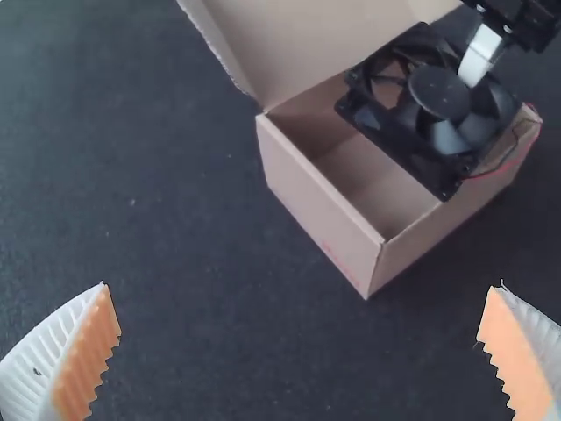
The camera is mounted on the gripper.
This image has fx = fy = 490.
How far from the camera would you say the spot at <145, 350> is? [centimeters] 33 centimeters
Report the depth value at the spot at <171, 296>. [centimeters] 35 centimeters
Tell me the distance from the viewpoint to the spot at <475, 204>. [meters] 0.36 meters
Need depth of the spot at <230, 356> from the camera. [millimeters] 331 millimeters
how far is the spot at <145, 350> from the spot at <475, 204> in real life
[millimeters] 276 millimeters
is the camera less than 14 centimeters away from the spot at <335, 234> no
